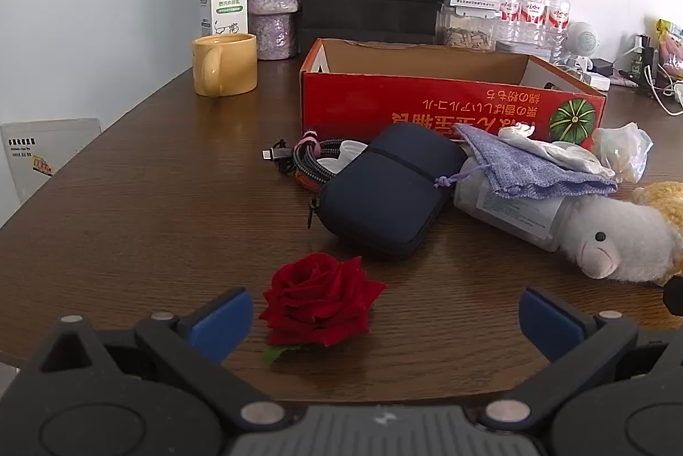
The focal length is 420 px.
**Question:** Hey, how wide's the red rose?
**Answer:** 5.3 cm

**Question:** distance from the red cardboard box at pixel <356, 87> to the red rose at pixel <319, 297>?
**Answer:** 25.1 cm

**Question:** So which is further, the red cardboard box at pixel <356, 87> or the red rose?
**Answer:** The red cardboard box

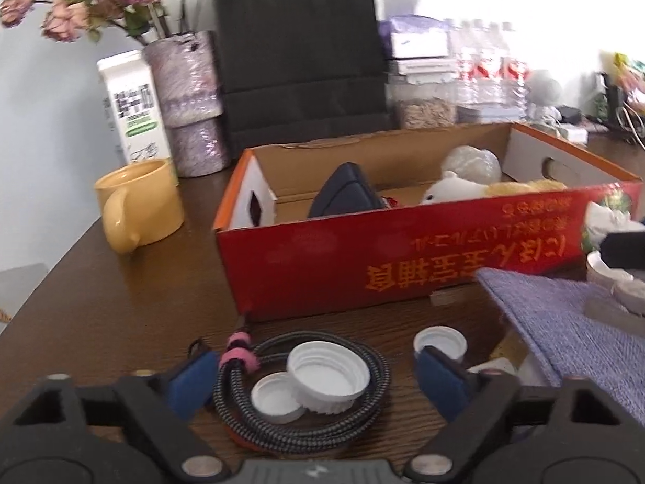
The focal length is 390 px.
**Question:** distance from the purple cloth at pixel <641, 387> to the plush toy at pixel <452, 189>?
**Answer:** 22.8 cm

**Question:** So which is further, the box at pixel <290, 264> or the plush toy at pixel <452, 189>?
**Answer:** The plush toy

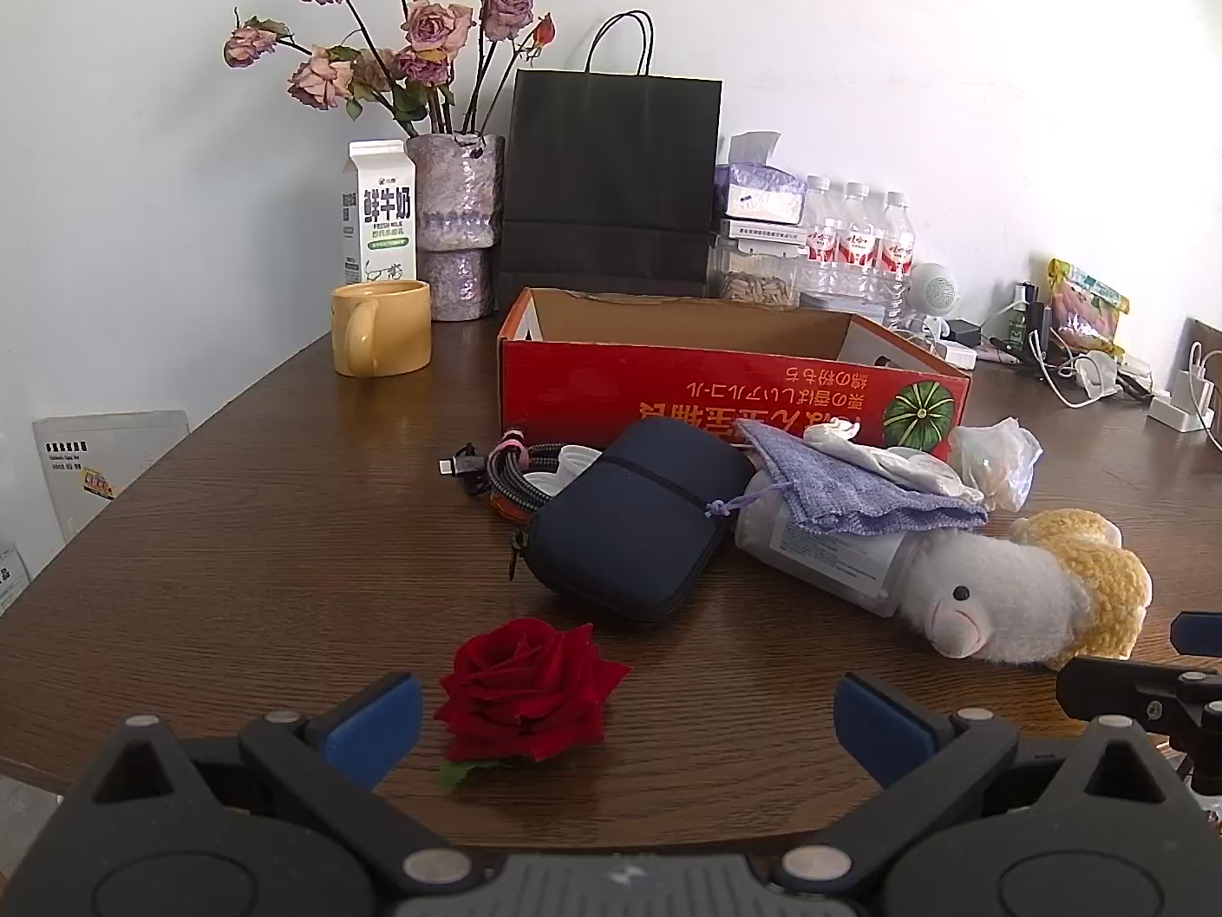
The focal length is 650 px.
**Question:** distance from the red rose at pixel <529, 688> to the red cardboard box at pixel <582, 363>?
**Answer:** 25.1 cm

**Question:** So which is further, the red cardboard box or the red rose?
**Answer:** The red cardboard box

